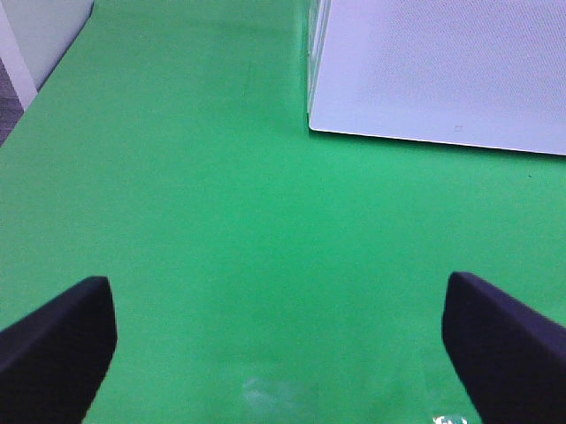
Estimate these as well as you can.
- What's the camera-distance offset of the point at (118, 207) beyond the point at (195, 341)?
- approximately 8.5 cm
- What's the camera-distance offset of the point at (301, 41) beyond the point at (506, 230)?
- approximately 21.4 cm
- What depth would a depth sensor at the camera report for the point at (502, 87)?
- approximately 46.5 cm
